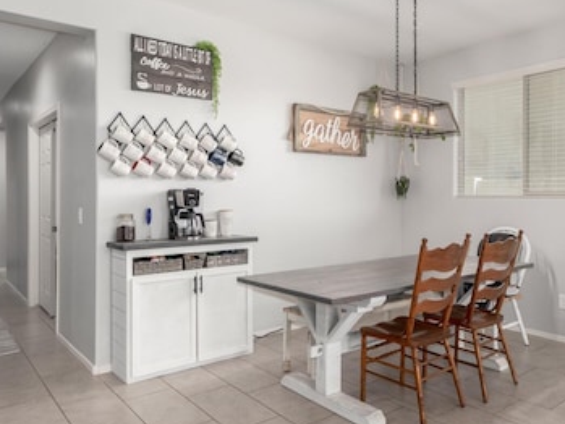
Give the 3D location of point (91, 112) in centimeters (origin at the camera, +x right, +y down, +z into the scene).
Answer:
(-131, -70, 381)

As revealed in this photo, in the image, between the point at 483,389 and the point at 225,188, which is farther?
the point at 225,188

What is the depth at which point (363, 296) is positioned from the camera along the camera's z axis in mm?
2570

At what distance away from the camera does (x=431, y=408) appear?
2926 millimetres

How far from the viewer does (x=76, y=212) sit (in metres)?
4.20

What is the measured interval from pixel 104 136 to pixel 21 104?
10.6ft

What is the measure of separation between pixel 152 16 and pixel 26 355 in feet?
8.96

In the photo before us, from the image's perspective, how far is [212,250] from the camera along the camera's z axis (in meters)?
3.86

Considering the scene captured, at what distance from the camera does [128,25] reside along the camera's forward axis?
3.78m

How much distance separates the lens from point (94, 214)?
12.4 feet

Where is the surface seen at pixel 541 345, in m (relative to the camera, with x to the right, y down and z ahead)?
(2.08, 1.07, 3.97)

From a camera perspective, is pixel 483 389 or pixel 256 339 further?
pixel 256 339

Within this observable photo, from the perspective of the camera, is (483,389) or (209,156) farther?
(209,156)

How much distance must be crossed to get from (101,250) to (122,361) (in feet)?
2.50

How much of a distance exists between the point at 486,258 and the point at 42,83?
437cm

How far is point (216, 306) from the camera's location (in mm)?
3903

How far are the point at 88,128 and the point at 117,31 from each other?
28.0 inches

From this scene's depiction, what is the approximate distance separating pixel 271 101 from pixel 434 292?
2.38 m

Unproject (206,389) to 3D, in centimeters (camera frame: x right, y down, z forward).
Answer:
(-46, 111, 340)

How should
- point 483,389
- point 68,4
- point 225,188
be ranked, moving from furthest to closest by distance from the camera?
point 225,188
point 68,4
point 483,389

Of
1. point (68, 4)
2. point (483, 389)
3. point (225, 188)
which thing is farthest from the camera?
point (225, 188)

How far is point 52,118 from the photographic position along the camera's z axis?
5077 millimetres

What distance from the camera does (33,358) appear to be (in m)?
4.21
